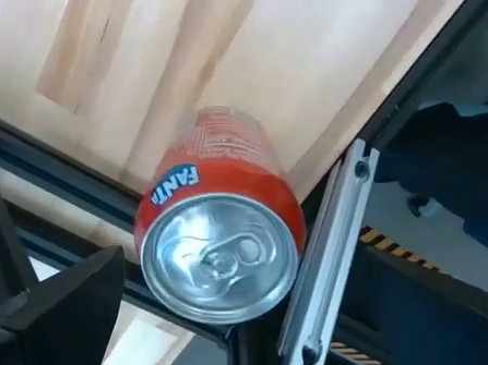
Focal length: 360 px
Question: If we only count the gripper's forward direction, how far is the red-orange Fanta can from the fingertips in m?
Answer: 0.015

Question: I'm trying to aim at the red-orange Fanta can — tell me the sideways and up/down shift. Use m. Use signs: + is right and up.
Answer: -0.007, 0.003

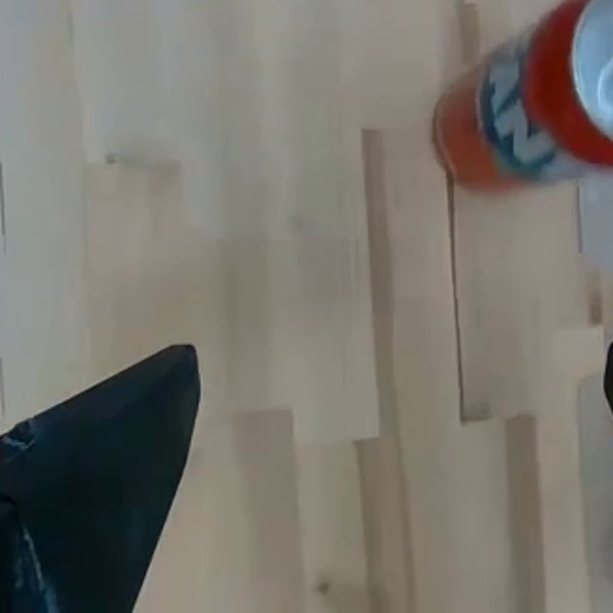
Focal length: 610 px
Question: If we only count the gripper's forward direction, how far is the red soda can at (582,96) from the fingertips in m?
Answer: 0.110

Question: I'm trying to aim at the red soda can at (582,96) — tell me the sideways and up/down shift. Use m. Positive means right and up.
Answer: 0.062, 0.040

